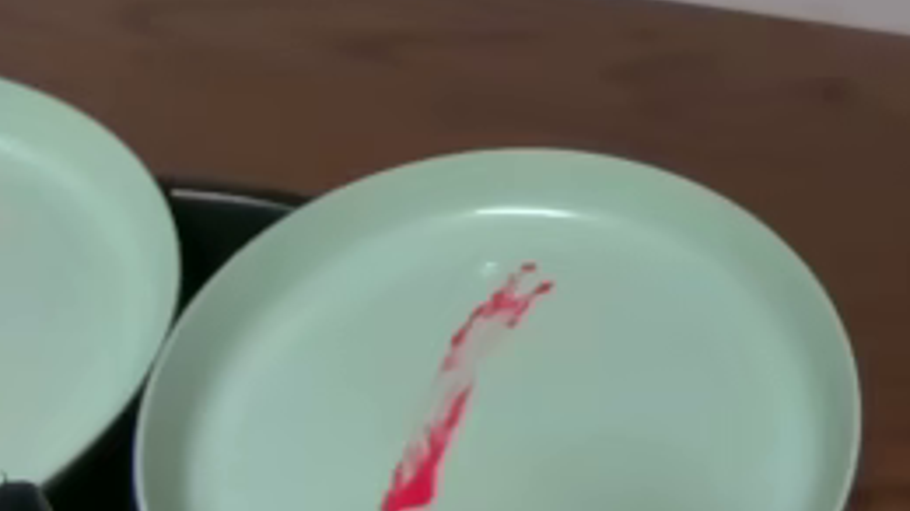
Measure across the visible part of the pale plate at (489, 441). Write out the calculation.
True size: about 17.6 cm
Endpoints: (138, 441), (855, 441)
Size in pixels = 855 - 138 = 717 px
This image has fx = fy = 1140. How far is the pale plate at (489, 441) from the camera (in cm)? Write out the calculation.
Distance = focal length * true size / size in pixels = 1140 * 17.6 / 717 = 28.0 cm
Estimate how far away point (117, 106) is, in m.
0.450
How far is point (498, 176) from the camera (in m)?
0.361
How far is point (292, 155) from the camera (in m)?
0.437
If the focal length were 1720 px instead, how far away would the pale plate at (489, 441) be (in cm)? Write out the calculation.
Distance = focal length * true size / size in pixels = 1720 * 17.6 / 717 = 42.2 cm
